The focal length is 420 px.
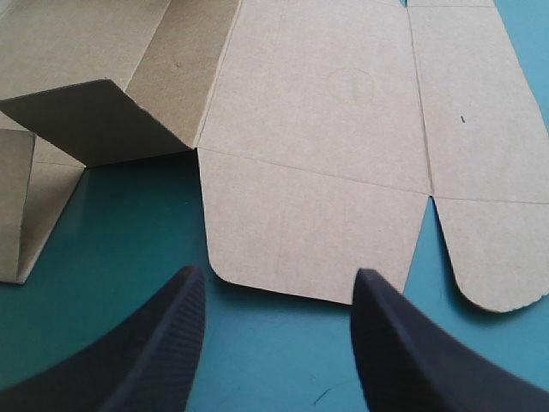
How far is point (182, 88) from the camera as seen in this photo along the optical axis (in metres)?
0.37

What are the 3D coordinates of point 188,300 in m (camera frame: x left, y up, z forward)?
(0.020, -0.027, 0.100)

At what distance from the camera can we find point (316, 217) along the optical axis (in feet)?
0.97

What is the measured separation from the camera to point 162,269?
11.19 inches

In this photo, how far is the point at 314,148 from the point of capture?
1.099 feet

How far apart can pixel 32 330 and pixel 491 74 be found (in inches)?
16.95

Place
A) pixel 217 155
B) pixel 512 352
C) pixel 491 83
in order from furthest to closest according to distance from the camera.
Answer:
pixel 491 83, pixel 217 155, pixel 512 352

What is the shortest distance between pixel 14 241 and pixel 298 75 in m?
0.26

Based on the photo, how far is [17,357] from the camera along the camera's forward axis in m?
0.25

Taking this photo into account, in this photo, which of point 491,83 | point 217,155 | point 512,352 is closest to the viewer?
point 512,352

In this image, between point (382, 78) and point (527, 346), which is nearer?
point (527, 346)

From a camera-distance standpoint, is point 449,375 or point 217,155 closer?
point 449,375

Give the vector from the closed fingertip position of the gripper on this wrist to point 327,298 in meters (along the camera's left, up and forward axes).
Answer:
(-0.032, -0.037, 0.139)

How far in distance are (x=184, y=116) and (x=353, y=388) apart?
230 mm

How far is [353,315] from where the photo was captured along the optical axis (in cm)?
11.8

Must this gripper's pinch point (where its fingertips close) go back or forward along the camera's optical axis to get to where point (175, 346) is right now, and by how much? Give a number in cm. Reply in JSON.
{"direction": "back", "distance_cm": 3.1}

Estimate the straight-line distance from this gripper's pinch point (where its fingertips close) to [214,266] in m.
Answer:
0.14

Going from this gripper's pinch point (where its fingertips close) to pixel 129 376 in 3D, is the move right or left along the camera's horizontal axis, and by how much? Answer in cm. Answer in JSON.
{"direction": "left", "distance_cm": 2.4}

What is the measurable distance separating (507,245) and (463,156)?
0.08 m

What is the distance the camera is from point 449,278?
0.28m

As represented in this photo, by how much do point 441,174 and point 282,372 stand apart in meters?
0.19

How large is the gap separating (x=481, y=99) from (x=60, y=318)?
37.7 centimetres

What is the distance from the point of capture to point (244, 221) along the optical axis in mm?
284

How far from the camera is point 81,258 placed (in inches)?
11.40

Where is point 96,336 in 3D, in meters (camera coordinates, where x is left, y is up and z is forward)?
(0.106, -0.091, 0.257)

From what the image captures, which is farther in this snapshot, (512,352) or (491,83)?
(491,83)

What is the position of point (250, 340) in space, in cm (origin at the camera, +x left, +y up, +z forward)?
(1.4, -9.2, 25.4)
